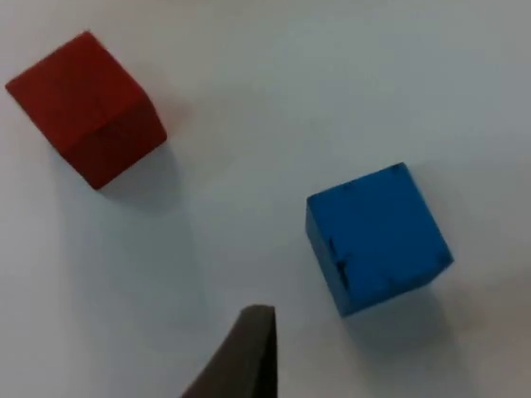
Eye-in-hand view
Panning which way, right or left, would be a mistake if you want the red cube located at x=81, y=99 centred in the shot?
Right.
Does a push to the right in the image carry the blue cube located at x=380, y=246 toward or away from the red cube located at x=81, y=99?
Away from.
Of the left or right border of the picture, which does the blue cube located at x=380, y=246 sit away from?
Left.
